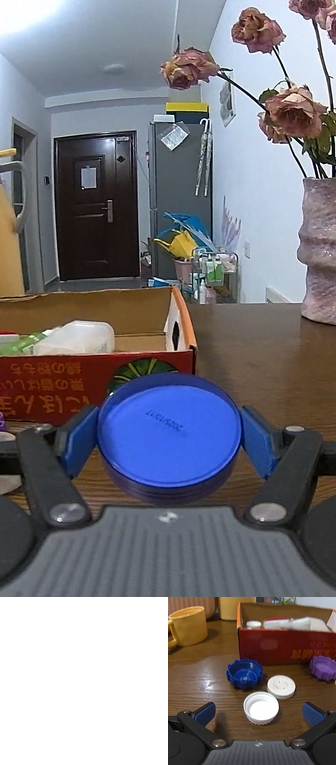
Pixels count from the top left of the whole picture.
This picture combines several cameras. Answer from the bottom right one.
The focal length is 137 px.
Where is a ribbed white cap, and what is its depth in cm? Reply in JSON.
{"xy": [261, 708], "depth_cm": 15.9}
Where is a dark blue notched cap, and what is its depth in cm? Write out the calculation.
Pixel: (244, 674)
Edge pixels: (226, 677), (263, 671)
Span in the image = sqrt((263 - 226)**2 + (677 - 671)**2) = 37 px
True span ~ 5.3 cm
Distance = focal length * true span / span in the image = 137 * 5.3 / 37 = 19.6 cm
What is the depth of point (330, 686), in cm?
20.7
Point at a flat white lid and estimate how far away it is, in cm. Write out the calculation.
Pixel: (281, 686)
Edge pixels: (266, 687), (295, 687)
Span in the image = 295 - 266 = 29 px
True span ~ 4.2 cm
Distance = focal length * true span / span in the image = 137 * 4.2 / 29 = 19.8 cm
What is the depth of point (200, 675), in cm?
21.8
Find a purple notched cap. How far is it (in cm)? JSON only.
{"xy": [324, 668], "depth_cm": 22.0}
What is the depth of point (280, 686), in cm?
19.1
